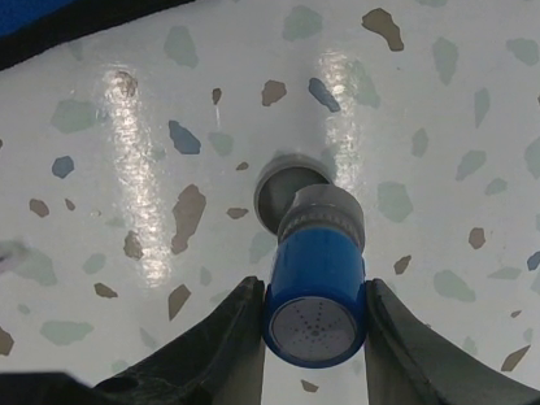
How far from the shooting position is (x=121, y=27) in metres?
0.196

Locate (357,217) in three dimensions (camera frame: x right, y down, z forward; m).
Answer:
(0.028, 0.005, 0.162)

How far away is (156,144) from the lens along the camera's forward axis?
20.9cm

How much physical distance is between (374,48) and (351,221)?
7.8 centimetres

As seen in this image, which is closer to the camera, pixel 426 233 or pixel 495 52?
pixel 495 52

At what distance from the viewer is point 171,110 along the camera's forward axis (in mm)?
205

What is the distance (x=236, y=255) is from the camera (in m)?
0.223

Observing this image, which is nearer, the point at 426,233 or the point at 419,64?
the point at 419,64

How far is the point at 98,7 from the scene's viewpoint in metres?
0.185

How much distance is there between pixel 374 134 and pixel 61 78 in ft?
0.401

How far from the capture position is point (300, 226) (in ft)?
0.503

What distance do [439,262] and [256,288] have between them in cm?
11.7

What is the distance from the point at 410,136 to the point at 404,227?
40mm

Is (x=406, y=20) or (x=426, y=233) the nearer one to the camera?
(x=406, y=20)

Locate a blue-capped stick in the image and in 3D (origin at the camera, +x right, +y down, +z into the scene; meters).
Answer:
[310,318], at (0.010, 0.027, 0.119)

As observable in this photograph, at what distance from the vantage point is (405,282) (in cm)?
22.8

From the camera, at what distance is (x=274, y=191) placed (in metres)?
0.201

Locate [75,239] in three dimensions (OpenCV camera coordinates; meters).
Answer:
(-0.081, 0.016, 0.221)
